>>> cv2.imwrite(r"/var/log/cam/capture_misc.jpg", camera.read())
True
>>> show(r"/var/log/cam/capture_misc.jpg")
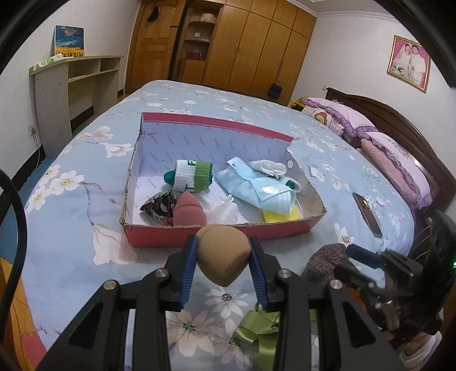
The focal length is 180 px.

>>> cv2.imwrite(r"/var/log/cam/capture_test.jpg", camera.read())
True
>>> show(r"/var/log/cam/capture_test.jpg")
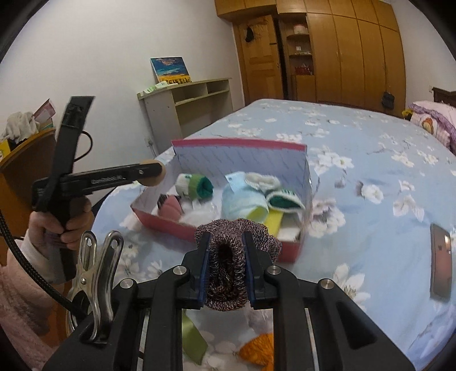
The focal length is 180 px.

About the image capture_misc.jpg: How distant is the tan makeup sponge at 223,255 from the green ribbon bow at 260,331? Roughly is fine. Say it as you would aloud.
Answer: Ten centimetres.
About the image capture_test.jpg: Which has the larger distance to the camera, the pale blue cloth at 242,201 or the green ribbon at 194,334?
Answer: The pale blue cloth.
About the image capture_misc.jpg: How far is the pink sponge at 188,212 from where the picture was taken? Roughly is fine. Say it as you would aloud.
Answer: Eighteen centimetres.
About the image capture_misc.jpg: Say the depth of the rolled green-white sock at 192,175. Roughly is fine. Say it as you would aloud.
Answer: Twenty-three centimetres.
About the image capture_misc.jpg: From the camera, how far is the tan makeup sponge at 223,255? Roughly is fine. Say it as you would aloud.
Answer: Ten centimetres.
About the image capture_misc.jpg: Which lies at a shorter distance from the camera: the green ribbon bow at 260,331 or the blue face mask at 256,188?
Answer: The green ribbon bow.
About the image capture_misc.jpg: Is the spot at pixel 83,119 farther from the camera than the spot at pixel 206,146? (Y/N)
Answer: Y.
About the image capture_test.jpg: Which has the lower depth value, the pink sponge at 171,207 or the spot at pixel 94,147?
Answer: The pink sponge at 171,207.
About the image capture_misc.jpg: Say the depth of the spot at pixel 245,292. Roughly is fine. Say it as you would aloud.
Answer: Seventeen centimetres.
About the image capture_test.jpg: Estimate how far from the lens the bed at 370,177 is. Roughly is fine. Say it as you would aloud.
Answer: Twenty-nine centimetres.
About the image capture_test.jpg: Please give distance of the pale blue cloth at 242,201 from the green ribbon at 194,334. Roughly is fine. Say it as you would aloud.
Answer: Eighteen centimetres.
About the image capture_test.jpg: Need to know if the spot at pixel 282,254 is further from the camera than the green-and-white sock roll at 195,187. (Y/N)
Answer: N.
